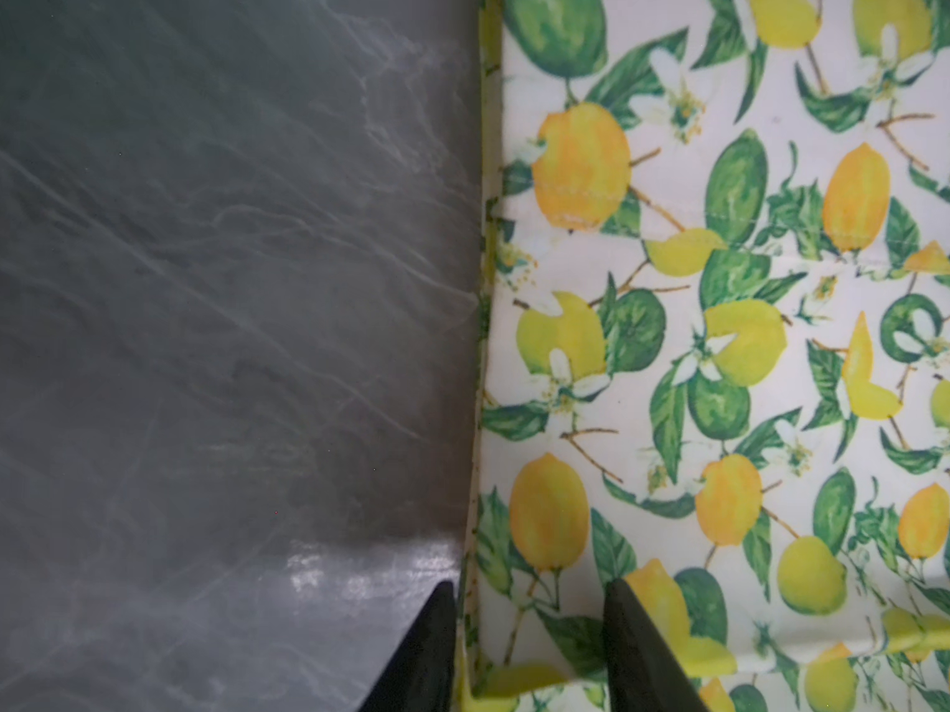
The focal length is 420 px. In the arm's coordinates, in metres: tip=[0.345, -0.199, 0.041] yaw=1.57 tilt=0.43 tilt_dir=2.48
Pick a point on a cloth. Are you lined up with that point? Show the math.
Cloth: at (791, 361)
Spot straight below the gripper: (528, 602)
Gap right in the image ~ 0.081 m
Gap up in the image ~ 0.048 m
Image right, in the arm's axes = (cos(yaw), sin(yaw)) = (cos(1.57), sin(1.57)) = (0.001, 1.000)
Image up, in the arm's axes = (-sin(yaw), cos(yaw)) = (-1.000, 0.001)
Move = gap right * image right + gap up * image up = 0.081 * (0.001, 1.000) + 0.048 * (-1.000, 0.001) = (-0.048, 0.081) m
New position = tip + move = (0.345, -0.199) + (-0.048, 0.081) = (0.297, -0.118) m
Distance to move = sqrt((-0.048)**2 + 0.081**2) = 0.094 m
Lined up (within 0.02 m)? 0.094 >= 0.02, so no
